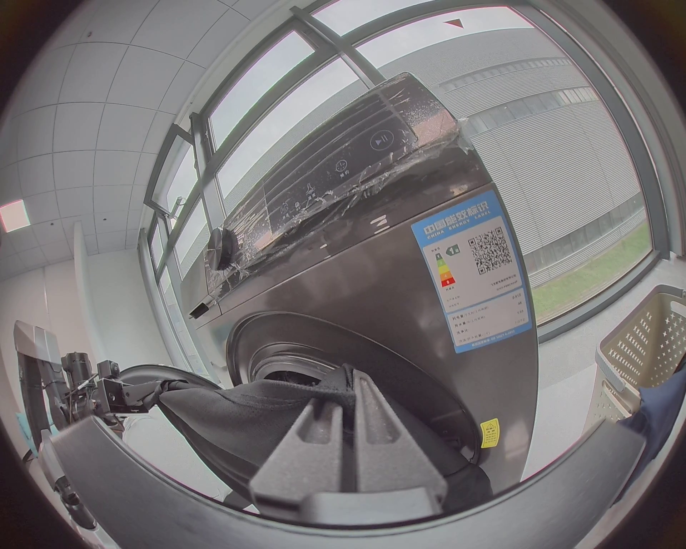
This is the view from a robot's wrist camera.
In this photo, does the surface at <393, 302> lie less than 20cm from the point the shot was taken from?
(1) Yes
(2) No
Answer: (1)
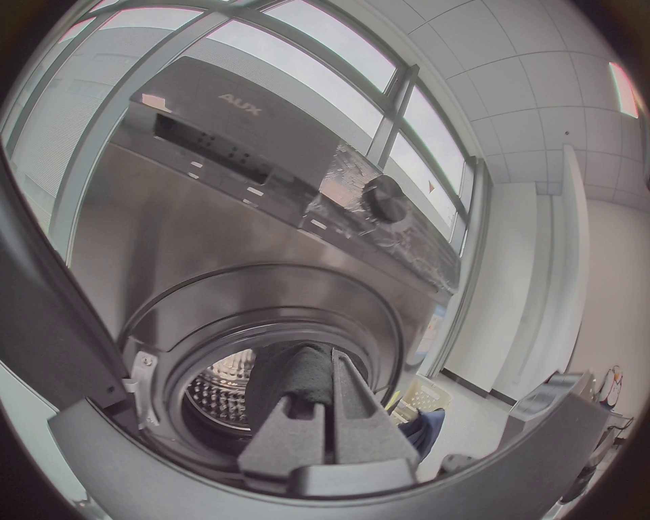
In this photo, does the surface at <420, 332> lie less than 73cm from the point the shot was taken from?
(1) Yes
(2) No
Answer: (1)
